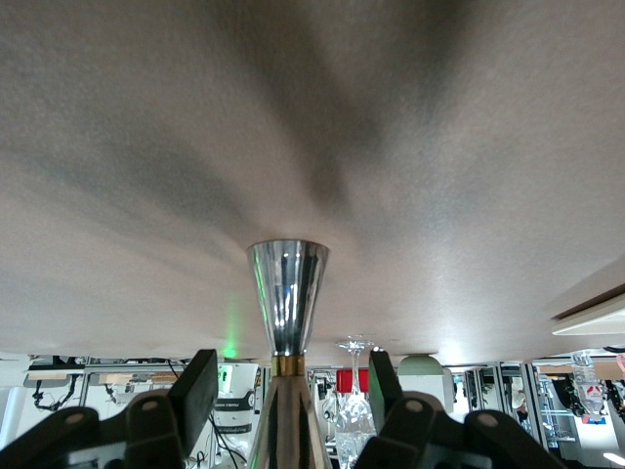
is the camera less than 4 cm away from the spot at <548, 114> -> no
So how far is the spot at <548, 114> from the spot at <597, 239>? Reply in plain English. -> The distance of the spot at <548, 114> from the spot at <597, 239> is about 11.6 cm.
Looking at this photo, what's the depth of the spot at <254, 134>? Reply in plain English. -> The camera is separated from the spot at <254, 134> by 9.4 cm.
